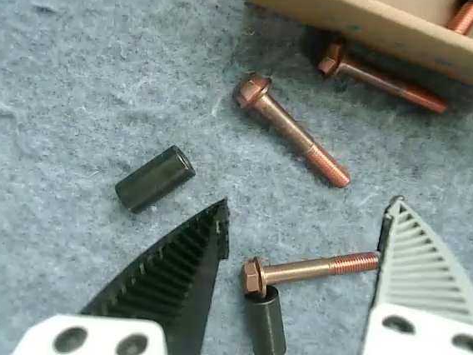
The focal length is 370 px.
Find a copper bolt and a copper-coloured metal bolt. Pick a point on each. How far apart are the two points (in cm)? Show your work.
Copper bolt: at (252, 94), depth ≈ 17.0 cm
Copper-coloured metal bolt: at (258, 276), depth ≈ 18.7 cm
Offset across the image ≈ 8.7 cm
Depth offset = 18.7 - 17.0 = 1.7 cm
Total distance = √(offset across the image² + depth offset²) = √(8.7² + 1.7²) = 8.9 cm
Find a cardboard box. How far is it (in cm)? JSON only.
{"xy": [408, 17], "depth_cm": 13.6}
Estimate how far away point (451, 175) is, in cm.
20.3
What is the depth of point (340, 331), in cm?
21.2
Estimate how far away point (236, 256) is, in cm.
19.7
